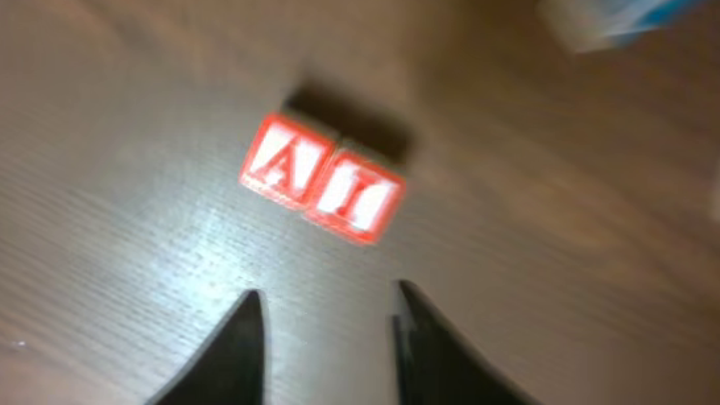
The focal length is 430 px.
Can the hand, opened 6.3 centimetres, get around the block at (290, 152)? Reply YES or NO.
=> YES
